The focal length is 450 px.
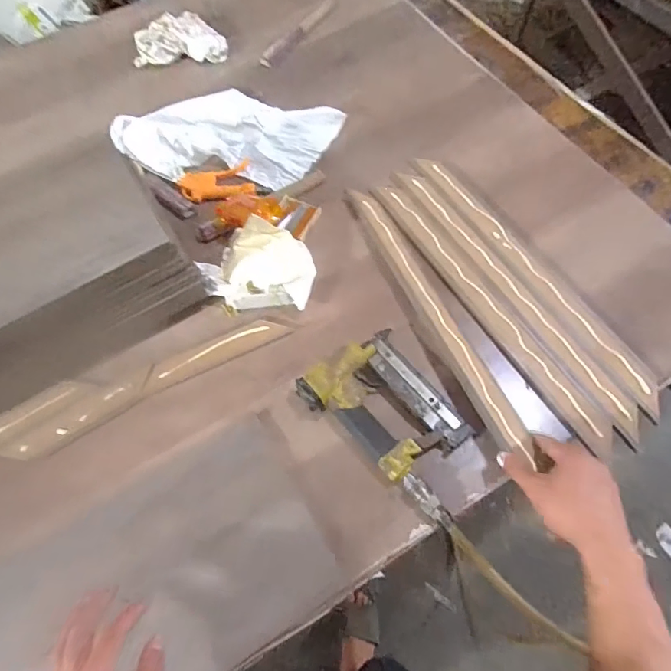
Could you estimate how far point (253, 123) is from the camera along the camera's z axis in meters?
0.81

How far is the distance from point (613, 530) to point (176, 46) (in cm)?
105.9

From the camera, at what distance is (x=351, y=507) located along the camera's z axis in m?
0.54

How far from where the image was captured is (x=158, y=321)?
65.2cm

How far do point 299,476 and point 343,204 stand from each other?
430mm

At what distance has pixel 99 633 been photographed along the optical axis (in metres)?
0.41

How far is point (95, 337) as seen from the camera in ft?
2.01

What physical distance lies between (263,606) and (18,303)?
0.45m

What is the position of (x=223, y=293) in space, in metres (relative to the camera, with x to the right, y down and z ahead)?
(-0.166, -0.062, 0.662)

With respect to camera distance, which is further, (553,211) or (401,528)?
(553,211)

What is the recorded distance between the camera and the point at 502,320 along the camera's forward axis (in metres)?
0.63

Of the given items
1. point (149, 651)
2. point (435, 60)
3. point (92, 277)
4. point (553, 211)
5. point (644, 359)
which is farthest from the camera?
point (435, 60)

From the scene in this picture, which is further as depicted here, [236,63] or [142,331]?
[236,63]

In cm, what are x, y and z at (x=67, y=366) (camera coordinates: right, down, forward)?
(-37.3, 4.3, 62.2)

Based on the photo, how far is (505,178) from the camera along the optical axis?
789 mm

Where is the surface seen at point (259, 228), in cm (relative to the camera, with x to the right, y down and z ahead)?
(-11.0, -15.4, 64.4)

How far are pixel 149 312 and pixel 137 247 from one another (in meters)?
0.12

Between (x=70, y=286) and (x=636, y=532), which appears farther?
(x=636, y=532)

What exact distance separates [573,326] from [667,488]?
44.58 inches

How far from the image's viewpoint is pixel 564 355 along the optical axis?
0.60 meters

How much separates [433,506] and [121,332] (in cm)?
47.2

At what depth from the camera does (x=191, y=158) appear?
78.9cm

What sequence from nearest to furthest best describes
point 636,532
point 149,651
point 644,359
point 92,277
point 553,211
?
point 149,651, point 92,277, point 644,359, point 553,211, point 636,532
